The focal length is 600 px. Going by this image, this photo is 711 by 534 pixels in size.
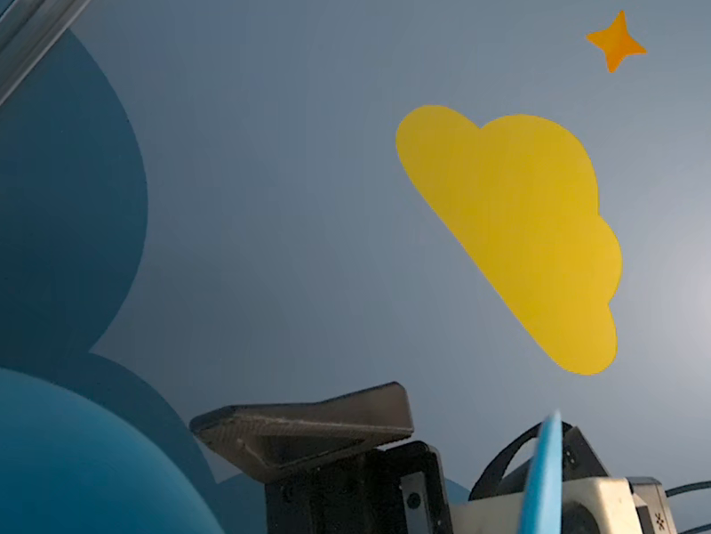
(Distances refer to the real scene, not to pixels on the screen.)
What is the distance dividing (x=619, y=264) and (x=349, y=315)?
329mm

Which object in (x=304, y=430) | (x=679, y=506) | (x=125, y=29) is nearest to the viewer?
(x=304, y=430)

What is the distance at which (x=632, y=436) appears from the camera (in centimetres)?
67.1

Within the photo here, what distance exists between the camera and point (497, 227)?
2.259 feet

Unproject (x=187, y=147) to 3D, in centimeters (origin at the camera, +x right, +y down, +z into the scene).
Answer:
(-18.0, -12.2, 76.7)

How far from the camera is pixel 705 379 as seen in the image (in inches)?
25.39

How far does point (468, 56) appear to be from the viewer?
680mm

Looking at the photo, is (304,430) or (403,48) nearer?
(304,430)

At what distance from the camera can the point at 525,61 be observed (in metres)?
0.67

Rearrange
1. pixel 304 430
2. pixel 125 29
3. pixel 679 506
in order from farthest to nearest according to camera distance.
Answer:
pixel 125 29, pixel 679 506, pixel 304 430

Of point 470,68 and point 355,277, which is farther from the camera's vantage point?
point 355,277

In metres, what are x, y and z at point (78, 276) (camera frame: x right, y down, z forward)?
(-0.314, 0.017, 0.813)

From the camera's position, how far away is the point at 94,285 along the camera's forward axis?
0.81 metres

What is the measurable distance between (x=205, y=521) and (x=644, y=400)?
0.67m

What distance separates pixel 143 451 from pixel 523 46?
64.1cm

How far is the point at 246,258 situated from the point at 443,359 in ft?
0.85

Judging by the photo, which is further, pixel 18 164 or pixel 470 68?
pixel 18 164

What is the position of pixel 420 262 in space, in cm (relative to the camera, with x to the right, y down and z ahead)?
(8.2, 0.0, 71.4)

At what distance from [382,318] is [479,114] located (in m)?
0.25

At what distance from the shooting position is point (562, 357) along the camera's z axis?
0.68 metres

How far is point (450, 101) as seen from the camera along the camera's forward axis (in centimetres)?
68.9

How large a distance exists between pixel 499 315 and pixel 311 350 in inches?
9.12

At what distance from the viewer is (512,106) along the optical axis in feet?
2.21
